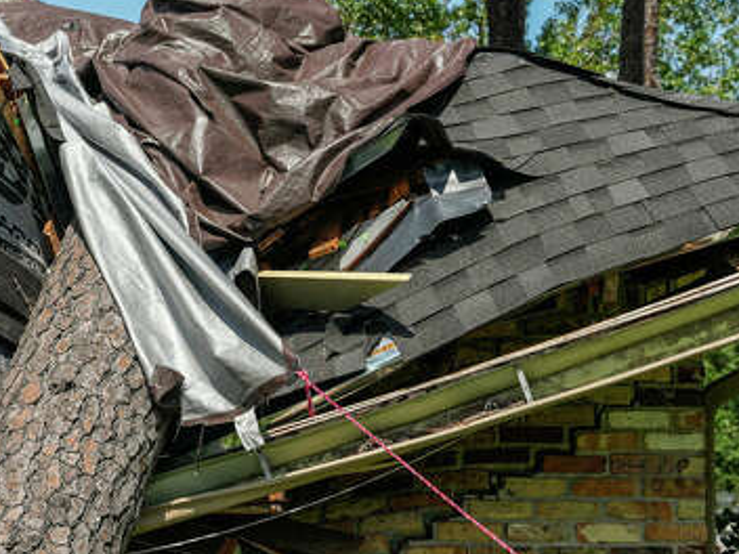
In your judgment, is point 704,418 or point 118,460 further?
point 704,418

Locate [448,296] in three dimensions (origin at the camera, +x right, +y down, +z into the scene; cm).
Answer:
(25, 7, 461)

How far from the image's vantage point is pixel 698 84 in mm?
28786

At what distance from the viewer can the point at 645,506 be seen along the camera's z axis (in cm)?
535

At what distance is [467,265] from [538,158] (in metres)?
0.66

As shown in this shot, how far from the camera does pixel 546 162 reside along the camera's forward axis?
5136 mm

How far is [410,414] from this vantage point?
176 inches

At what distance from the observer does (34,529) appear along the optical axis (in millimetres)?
3584

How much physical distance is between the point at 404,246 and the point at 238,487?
1.02 m

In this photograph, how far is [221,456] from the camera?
4.32 meters

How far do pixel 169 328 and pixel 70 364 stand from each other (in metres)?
0.32

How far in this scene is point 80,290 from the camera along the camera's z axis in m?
4.04

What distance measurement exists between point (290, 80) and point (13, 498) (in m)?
1.99

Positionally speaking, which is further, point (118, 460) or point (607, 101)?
point (607, 101)

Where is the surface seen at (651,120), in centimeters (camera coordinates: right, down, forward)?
(102, -57, 538)

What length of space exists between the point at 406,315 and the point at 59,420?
4.28 feet

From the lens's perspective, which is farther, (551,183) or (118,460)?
(551,183)

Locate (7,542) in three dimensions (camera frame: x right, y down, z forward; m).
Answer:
(-0.97, 0.72, 3.55)

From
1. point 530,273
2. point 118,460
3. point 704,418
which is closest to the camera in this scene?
point 118,460

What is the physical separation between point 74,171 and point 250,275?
0.65 metres

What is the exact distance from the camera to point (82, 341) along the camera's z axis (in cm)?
392

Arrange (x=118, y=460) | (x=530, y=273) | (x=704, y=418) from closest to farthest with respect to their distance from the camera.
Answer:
(x=118, y=460)
(x=530, y=273)
(x=704, y=418)

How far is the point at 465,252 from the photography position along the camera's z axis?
15.6 feet
